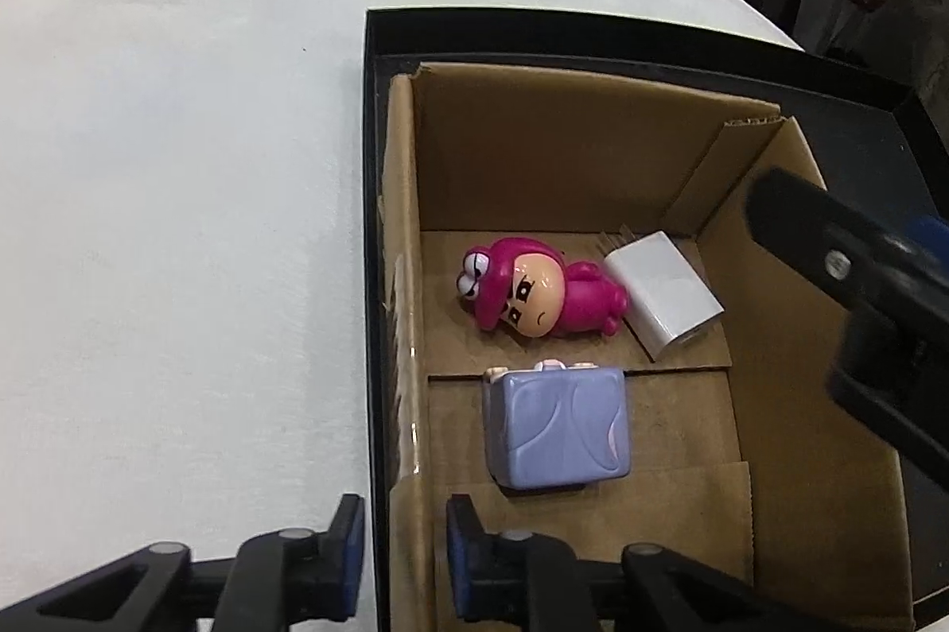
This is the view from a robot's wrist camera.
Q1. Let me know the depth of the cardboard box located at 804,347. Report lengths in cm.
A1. 17.9 centimetres

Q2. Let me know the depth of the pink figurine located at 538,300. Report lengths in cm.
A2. 20.8 centimetres

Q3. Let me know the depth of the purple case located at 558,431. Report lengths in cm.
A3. 18.4 centimetres

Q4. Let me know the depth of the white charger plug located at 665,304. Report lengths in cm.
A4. 21.9 centimetres

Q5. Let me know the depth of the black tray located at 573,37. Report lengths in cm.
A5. 29.1 centimetres

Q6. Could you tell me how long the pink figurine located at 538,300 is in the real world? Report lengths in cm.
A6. 6.6 centimetres

